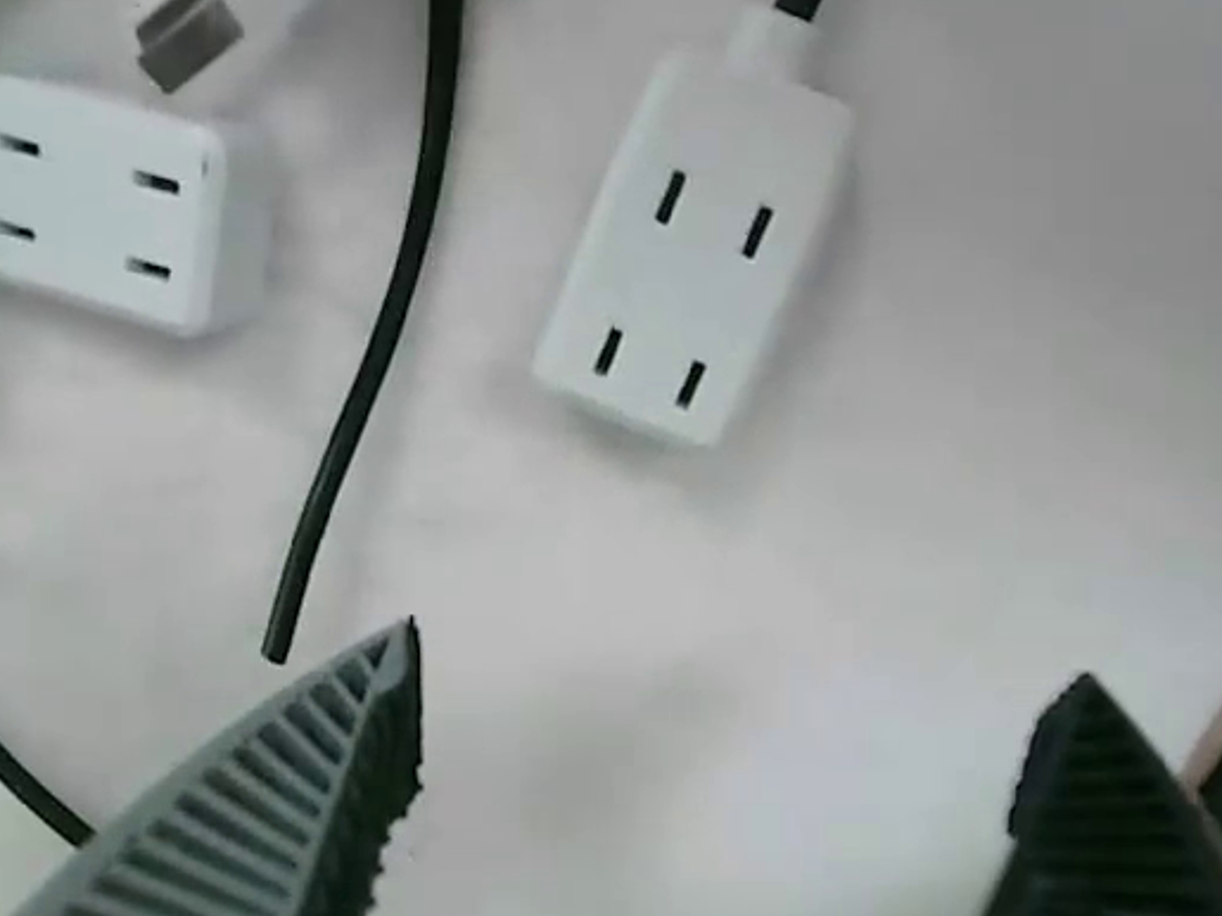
### If you edit the photo so the three-hole socket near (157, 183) and the white plug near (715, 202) trade places, would the white plug then be on the left or right of the three-hole socket?
Left

### To grab the three-hole socket from the side while staying clear of the white plug, approach from its right or left side, camera's view?
Left

